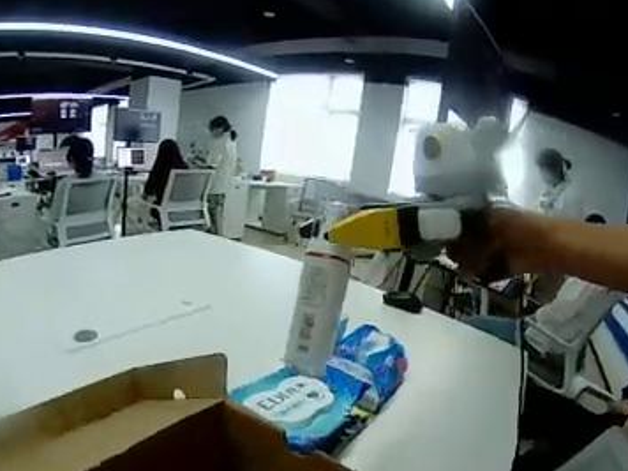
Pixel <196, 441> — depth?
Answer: ~24.8 centimetres
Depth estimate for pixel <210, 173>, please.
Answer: ~302.2 centimetres
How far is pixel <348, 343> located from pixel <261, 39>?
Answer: ~466.8 centimetres
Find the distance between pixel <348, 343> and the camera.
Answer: ~50.0 centimetres
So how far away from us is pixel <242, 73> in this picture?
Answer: ~542.7 centimetres
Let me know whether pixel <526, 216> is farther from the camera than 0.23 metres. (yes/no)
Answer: yes
